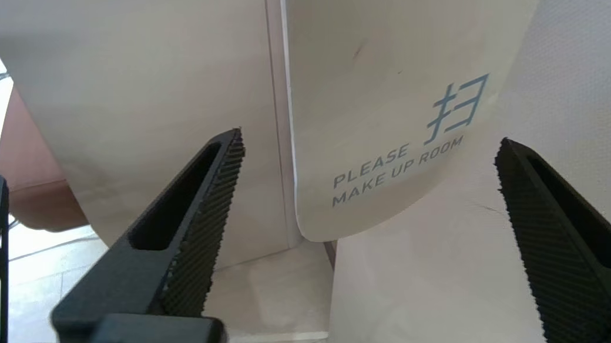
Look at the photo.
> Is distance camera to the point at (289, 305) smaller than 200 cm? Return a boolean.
true
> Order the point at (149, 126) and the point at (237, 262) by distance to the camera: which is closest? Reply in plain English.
Looking at the point at (149, 126) and the point at (237, 262), the camera sits closer to the point at (149, 126).
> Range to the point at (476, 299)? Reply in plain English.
The distance between the lens and the point at (476, 299) is 23.5 cm.
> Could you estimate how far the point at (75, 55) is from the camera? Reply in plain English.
The point at (75, 55) sits 54.6 cm from the camera.
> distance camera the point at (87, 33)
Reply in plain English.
The point at (87, 33) sits 53.2 cm from the camera.
